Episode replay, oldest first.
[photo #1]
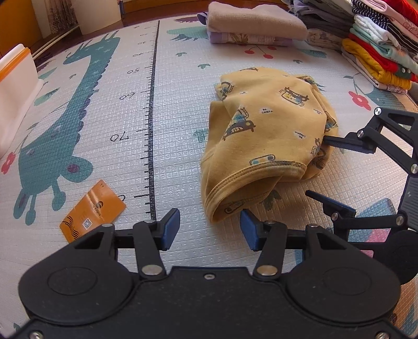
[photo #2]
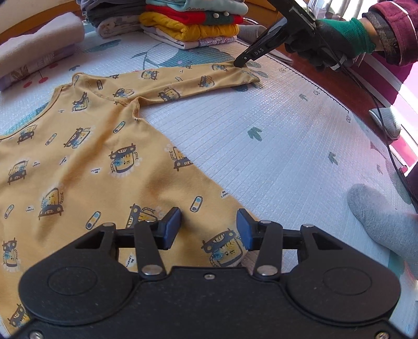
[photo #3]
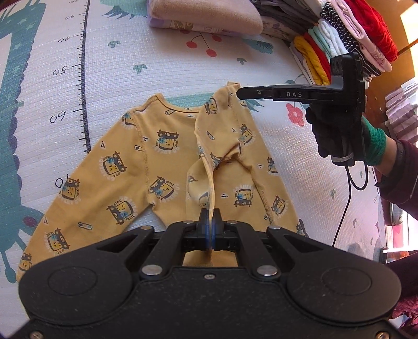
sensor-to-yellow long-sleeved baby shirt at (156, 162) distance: 26.3 cm.
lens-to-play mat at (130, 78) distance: 28.4 cm.
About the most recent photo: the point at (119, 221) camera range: 22.4 cm.
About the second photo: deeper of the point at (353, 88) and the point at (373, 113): The point at (353, 88).
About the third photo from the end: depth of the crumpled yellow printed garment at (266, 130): 16.6 cm.
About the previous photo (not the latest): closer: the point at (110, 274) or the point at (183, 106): The point at (110, 274).
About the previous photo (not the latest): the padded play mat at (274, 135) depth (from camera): 25.9 cm.
